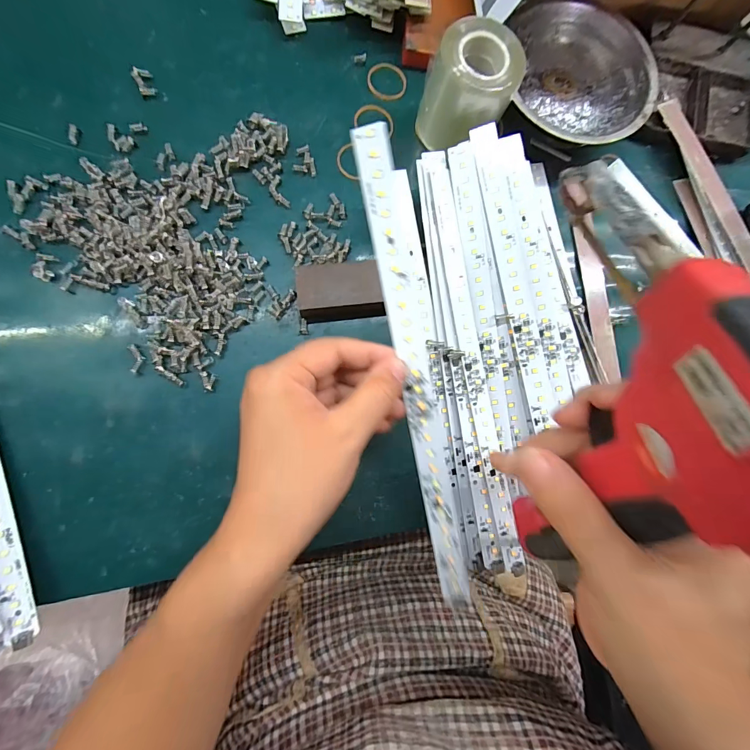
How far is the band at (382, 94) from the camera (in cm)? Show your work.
Endpoints: (366, 82), (407, 82)
True size ~ 3.3 cm
Size in the image = 407 - 366 = 41 px
Focal length ~ 370 px
Distance from the camera = focal length * true size / size in the image = 370 * 3.3 / 41 = 29.8 cm
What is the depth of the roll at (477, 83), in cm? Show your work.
Endpoints: (493, 19), (429, 151)
True size ~ 10.7 cm
Size in the image = sqrt((493 - 429)**2 + (151 - 19)**2) = 147 px
Distance from the camera = focal length * true size / size in the image = 370 * 10.7 / 147 = 26.9 cm
